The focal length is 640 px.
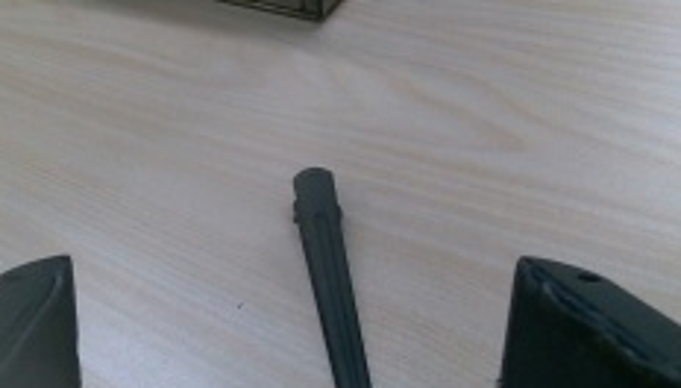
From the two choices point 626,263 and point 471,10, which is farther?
point 471,10

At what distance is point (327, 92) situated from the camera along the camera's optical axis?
239mm

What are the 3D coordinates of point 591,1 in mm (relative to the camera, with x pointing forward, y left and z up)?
(269, -93, 72)

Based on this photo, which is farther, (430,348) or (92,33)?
(92,33)

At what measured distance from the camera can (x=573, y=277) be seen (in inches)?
3.66

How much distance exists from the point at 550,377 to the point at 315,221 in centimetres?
10.5

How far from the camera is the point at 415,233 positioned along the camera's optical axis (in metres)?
0.194

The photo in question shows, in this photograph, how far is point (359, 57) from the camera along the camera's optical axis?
25.3 centimetres

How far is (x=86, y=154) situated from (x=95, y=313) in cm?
7.0

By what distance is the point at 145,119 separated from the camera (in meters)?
0.234

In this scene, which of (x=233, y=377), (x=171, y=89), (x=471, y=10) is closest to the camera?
(x=233, y=377)

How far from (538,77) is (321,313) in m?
0.122

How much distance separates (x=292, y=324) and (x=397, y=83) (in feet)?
0.349

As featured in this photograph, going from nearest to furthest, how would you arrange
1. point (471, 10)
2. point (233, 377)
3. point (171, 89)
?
1. point (233, 377)
2. point (171, 89)
3. point (471, 10)

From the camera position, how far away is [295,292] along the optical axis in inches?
7.11

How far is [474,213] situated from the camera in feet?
0.653

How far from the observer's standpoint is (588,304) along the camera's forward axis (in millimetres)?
85

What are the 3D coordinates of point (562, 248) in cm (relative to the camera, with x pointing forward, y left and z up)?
(19.0, -6.1, -1.6)

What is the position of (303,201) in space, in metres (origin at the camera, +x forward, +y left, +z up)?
(0.190, 0.011, -0.002)

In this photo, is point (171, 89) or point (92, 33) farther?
point (92, 33)

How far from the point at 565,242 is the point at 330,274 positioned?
6.7cm

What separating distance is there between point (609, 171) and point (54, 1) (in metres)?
0.247

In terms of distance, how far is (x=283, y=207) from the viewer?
0.203 m
